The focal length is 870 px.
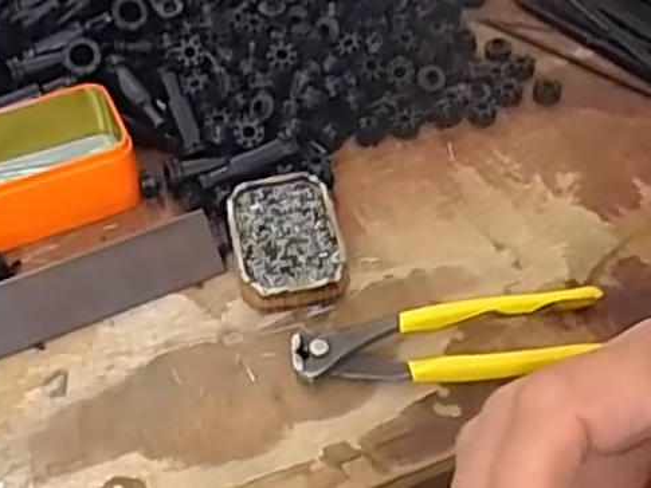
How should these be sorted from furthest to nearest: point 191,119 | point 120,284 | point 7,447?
point 191,119
point 120,284
point 7,447

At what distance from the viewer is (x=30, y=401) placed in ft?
1.457

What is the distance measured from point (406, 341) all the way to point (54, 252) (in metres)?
0.217

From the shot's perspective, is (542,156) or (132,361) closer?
(132,361)

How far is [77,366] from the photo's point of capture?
17.98 inches

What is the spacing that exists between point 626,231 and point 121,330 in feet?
0.960

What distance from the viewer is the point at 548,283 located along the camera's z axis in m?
0.485

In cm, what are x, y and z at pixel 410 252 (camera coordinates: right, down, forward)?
(4.9, 0.5, 50.5)

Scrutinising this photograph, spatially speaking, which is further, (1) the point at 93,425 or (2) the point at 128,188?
(2) the point at 128,188

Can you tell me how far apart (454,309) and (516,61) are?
0.731ft

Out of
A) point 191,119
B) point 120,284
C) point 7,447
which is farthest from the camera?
point 191,119

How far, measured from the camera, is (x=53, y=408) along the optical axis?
1.450 feet

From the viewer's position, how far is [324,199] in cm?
50.8

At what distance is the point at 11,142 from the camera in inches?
21.50

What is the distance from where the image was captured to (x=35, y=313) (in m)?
0.467

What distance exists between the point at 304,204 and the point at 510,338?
142 millimetres

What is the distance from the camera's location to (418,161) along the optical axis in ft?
1.822

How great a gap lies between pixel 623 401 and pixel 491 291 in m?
0.290

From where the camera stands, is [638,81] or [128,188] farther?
[638,81]

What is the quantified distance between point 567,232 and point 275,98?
0.645 feet

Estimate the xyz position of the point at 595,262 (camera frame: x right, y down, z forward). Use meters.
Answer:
(0.152, 0.010, 0.494)

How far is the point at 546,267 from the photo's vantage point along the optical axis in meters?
0.492

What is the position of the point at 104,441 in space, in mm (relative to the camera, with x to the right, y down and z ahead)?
(-111, 99, 429)
